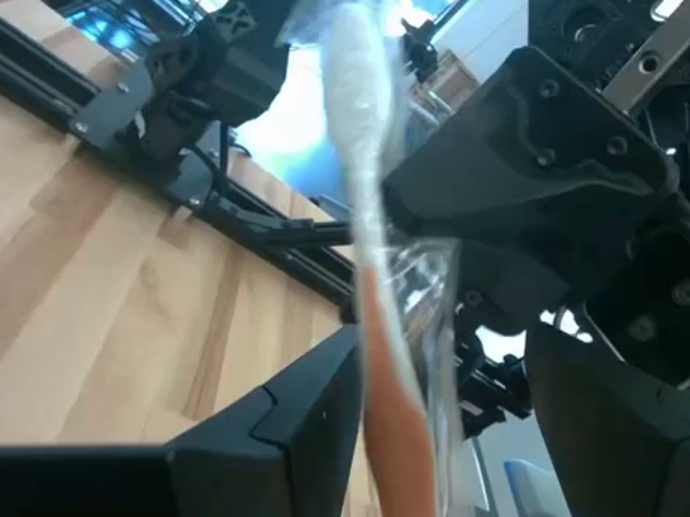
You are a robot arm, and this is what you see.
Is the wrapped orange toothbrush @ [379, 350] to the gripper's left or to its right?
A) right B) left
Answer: B
